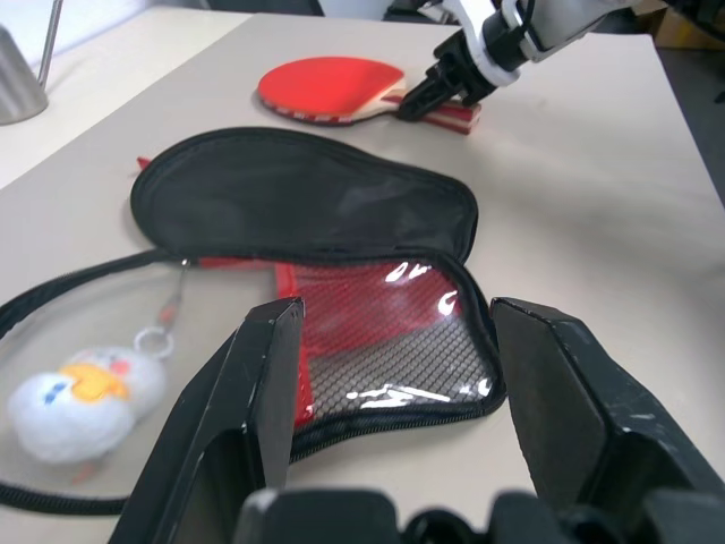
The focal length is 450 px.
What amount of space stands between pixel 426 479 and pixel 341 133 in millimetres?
342

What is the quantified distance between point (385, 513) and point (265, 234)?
28.8 cm

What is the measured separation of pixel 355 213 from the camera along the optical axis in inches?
13.45

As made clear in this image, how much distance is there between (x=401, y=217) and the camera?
33.6 cm

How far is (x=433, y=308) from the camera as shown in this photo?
0.887 ft

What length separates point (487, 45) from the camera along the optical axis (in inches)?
14.21

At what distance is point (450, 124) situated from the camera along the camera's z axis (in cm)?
44.0

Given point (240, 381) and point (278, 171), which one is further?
point (278, 171)

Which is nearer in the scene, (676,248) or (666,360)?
(666,360)

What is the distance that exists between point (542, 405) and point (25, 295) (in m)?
0.311

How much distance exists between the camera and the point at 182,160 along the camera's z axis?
1.312 ft

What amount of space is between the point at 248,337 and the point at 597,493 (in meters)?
0.059

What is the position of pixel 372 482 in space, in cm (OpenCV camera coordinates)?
(0.6, 9.8, 21.0)

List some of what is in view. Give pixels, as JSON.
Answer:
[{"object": "soft mesh-pocketed case", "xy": [307, 209]}]

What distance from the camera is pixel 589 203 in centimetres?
35.2

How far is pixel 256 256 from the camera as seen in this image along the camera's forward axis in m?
0.291

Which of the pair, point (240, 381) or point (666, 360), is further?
point (666, 360)

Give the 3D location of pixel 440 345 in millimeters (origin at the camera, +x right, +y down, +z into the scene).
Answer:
(46, 39, 255)
